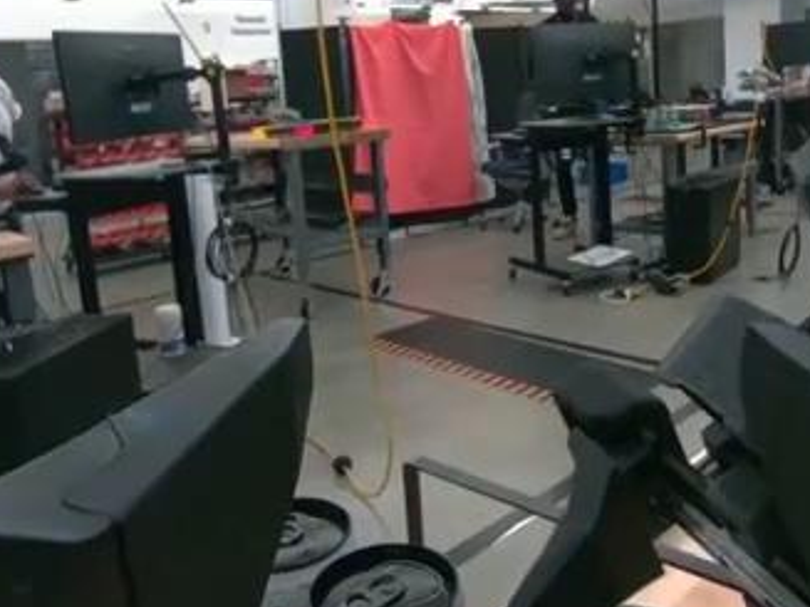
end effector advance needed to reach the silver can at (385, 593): 0.125m
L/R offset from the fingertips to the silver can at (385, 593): Left 0.036m
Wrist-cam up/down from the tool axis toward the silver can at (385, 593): Down
